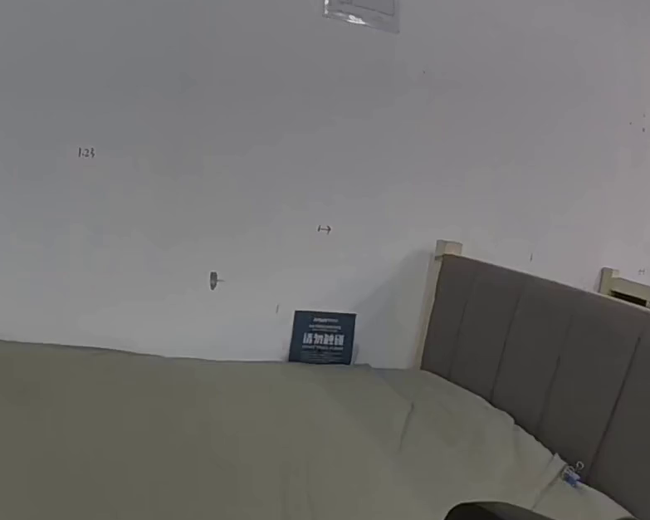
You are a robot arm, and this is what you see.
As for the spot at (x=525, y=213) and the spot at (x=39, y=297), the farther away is the spot at (x=525, y=213).
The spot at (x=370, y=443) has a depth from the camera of 765 mm.
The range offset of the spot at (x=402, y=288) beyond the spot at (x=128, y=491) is 807 mm.
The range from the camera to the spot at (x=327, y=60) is 1158 mm.
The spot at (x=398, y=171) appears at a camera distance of 1265 mm.
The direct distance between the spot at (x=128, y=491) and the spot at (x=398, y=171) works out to 1021 mm.
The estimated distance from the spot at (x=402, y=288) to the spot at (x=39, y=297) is 953 mm.
